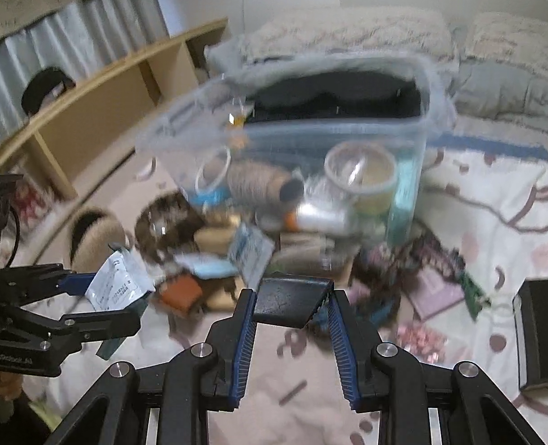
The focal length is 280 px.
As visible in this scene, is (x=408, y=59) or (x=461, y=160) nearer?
(x=408, y=59)

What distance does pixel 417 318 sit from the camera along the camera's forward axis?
260 millimetres

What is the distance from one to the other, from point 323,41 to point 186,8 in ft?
3.10

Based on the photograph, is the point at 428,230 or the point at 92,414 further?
the point at 428,230

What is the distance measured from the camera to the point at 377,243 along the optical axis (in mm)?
313

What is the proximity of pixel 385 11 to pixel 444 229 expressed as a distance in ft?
2.46

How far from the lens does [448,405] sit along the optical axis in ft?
0.18

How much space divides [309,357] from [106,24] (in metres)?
1.40

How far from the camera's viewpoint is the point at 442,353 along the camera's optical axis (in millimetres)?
216

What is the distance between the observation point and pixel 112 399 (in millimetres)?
53

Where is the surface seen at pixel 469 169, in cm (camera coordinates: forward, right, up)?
(38.0, 33.0, 9.2)

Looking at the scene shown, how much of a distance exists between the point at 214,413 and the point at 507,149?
2.186 feet

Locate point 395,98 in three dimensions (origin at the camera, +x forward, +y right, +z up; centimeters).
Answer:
(30.6, 15.2, 16.0)

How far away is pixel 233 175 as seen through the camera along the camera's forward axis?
0.36m

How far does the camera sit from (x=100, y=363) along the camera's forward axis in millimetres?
312

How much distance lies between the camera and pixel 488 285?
0.825 feet

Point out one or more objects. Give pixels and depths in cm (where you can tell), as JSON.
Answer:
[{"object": "clear box", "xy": [314, 134]}, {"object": "black wallet", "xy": [292, 300], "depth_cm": 11.0}]

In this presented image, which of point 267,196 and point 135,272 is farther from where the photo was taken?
point 267,196
